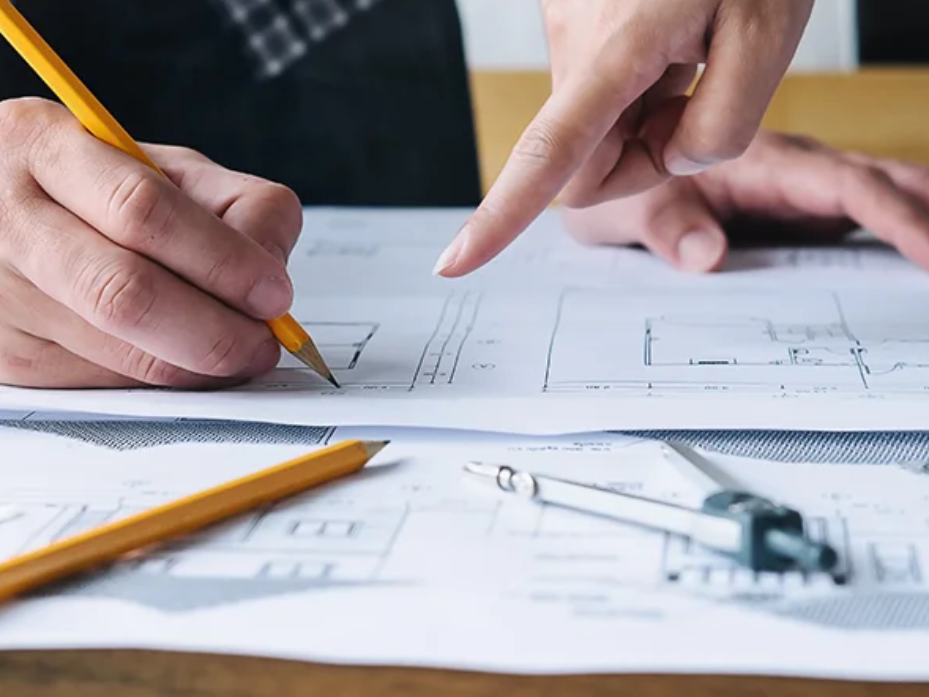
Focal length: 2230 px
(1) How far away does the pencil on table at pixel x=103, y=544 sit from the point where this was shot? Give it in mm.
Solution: 532
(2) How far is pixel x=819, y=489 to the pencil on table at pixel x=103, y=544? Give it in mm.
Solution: 182
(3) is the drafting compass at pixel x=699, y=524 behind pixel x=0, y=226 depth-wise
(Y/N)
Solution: N
